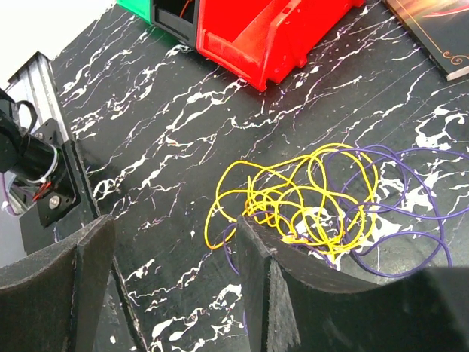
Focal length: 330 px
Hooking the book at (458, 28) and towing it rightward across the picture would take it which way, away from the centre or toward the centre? away from the centre
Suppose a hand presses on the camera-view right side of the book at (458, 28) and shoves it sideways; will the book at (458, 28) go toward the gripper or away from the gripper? toward the gripper
